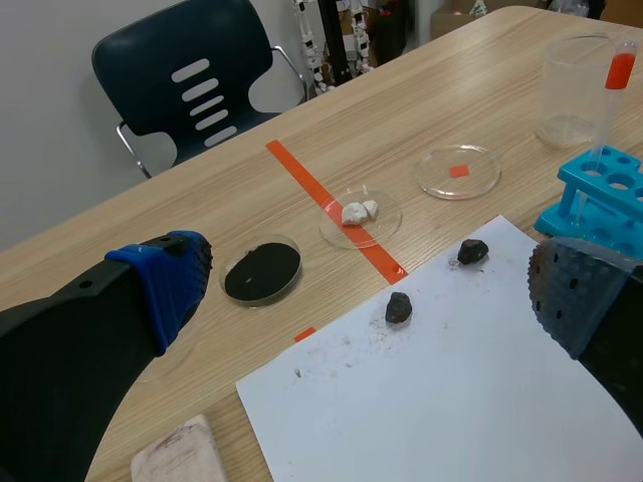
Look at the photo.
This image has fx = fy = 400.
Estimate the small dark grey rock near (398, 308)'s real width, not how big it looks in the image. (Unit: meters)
0.022m
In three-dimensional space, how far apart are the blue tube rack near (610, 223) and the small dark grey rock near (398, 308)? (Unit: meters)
0.205m
